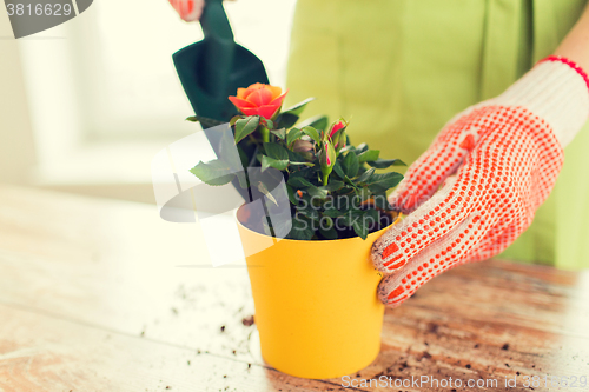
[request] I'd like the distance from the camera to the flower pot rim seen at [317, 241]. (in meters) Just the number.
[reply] 0.410
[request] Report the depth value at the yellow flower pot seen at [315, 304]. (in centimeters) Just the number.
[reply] 43.6
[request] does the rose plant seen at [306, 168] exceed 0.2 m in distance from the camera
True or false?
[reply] true
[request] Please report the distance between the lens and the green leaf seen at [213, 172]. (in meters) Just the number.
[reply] 0.406
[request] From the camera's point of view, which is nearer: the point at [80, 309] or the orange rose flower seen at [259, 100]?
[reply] orange rose flower seen at [259, 100]
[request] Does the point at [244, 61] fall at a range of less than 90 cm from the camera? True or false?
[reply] true
